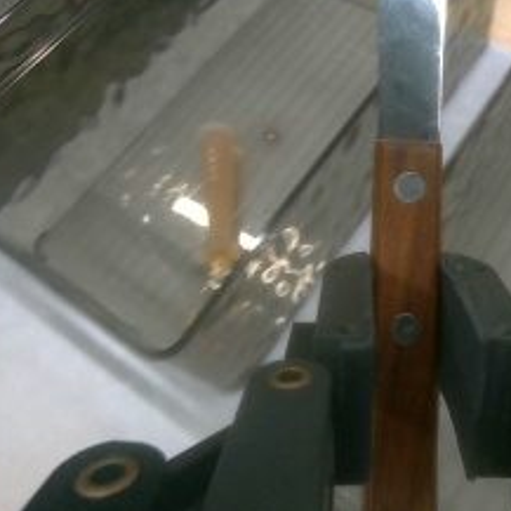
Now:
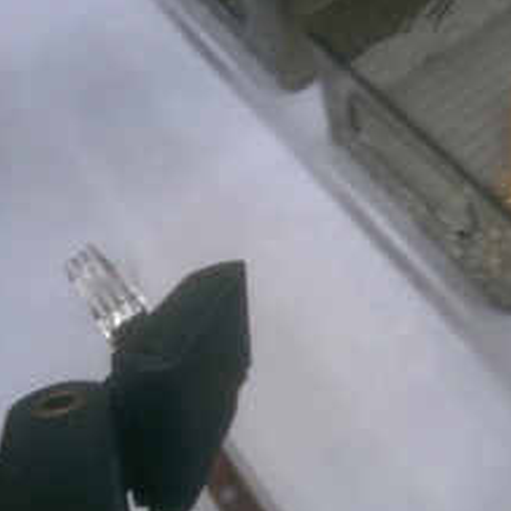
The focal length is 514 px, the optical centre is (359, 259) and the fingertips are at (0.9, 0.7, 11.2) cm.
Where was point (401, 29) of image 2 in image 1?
[83, 126]
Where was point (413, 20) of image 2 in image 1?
[94, 114]
